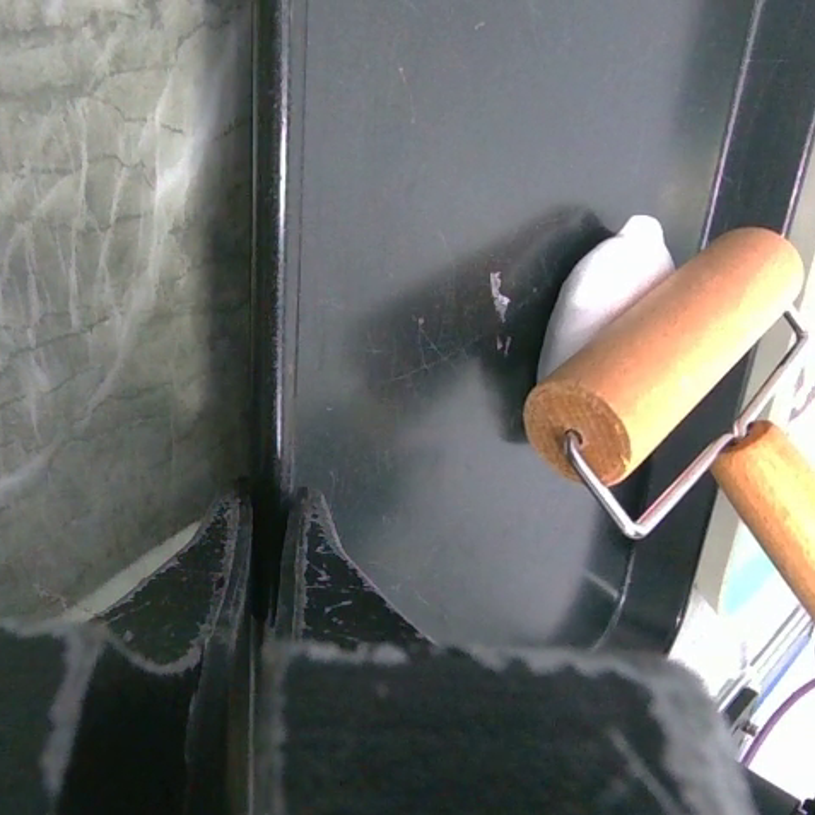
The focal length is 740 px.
Which direction, right or left, gets the black tray @ (480, 127) over to the brown wooden roller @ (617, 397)? Answer: right
The gripper's maximum opening is 0.01 m. Is the brown wooden roller too wide to go between the fingers? Answer: Yes.
in the photo, does the brown wooden roller have to go down or up to get to the black tray @ (480, 127)? Answer: up
